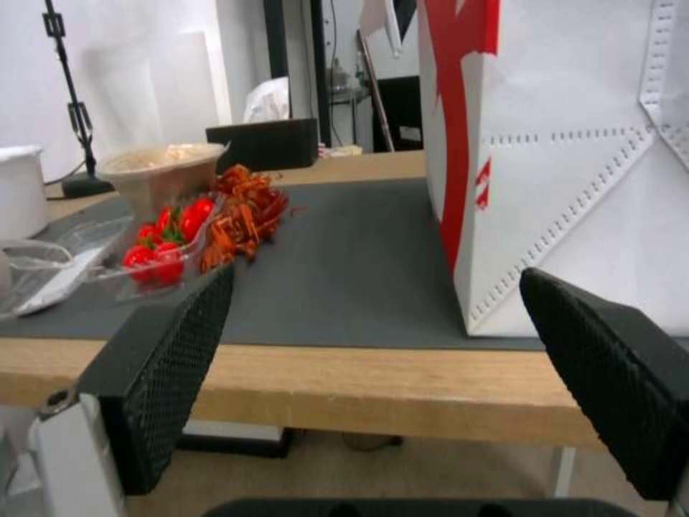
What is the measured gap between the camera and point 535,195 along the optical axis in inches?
7.68

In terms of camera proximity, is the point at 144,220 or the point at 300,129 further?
the point at 300,129

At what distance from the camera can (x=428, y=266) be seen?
1.049ft

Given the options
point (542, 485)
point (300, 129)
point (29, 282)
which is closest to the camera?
point (29, 282)

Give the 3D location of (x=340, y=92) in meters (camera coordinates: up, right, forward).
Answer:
(0.672, -0.029, 1.857)

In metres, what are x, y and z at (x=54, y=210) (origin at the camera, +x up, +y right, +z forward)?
(0.071, -0.548, 0.649)

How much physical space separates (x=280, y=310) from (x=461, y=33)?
0.196 metres

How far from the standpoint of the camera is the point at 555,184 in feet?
0.634

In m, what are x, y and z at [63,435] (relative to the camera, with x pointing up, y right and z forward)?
(-0.023, -0.050, 0.061)

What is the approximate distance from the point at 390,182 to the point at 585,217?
39.7cm

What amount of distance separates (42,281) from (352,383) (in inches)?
14.48

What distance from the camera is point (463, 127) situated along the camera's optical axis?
8.55 inches

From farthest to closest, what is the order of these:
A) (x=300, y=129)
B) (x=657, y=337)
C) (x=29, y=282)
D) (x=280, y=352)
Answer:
(x=300, y=129) > (x=29, y=282) > (x=280, y=352) > (x=657, y=337)

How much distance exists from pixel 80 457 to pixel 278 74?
0.977 metres

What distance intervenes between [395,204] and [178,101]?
0.629 m

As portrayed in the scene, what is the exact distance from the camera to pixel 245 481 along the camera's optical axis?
1.024 meters

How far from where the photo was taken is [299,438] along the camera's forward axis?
115.3cm

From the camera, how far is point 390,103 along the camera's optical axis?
2.741 metres

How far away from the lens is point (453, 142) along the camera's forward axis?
241mm

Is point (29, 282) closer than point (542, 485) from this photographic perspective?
Yes

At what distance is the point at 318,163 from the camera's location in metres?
0.784

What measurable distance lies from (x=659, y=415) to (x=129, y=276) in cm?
35.8

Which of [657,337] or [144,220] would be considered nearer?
[657,337]
